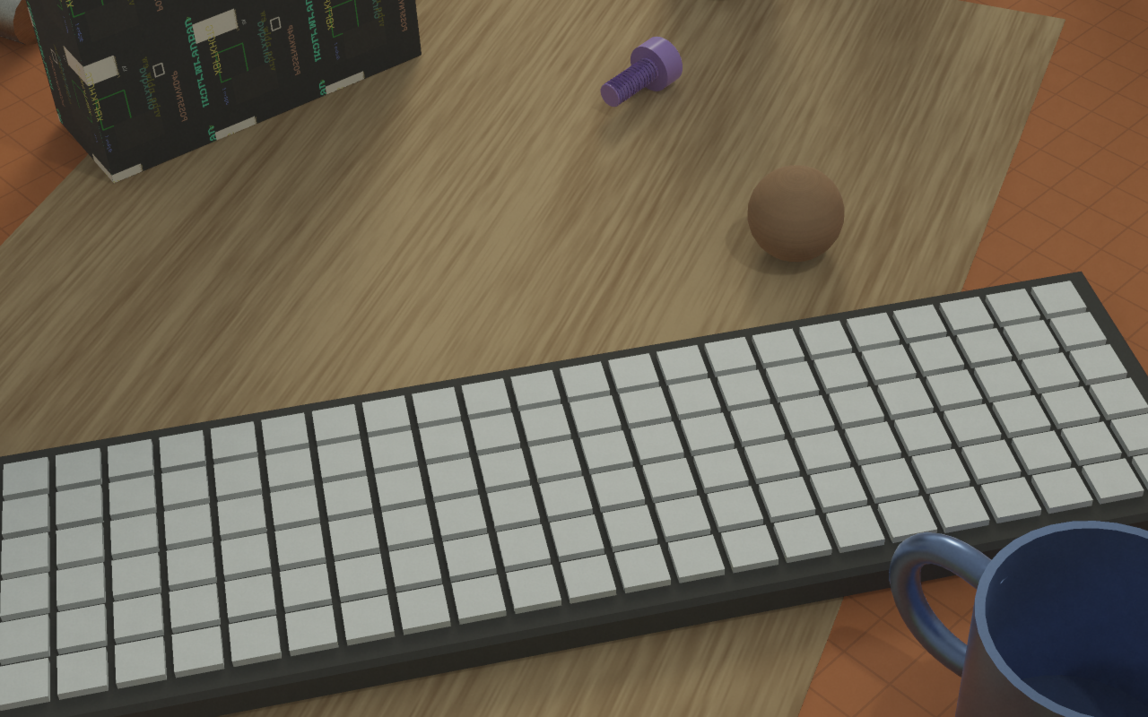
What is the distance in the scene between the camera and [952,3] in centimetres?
91.5

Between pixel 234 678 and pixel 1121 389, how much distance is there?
1.108 feet

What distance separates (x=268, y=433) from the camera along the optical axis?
0.693m

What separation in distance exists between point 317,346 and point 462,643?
0.177 meters

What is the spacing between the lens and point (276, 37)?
0.843 metres

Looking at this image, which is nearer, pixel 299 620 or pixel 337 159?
pixel 299 620

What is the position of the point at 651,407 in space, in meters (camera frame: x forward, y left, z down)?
(0.695, -0.029, 0.018)

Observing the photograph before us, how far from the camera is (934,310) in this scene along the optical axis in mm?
728

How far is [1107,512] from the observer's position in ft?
2.141

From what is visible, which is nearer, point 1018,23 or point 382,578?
point 382,578

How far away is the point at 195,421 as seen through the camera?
0.723 m

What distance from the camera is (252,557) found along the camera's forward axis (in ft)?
2.129

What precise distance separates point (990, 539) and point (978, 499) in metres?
0.017

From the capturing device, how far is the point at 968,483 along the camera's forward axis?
0.663 metres

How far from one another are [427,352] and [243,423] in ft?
0.281

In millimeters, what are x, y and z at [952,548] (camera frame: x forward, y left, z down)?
(573, -116, 58)

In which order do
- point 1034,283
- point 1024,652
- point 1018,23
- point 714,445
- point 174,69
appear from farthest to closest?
point 1018,23, point 174,69, point 1034,283, point 714,445, point 1024,652
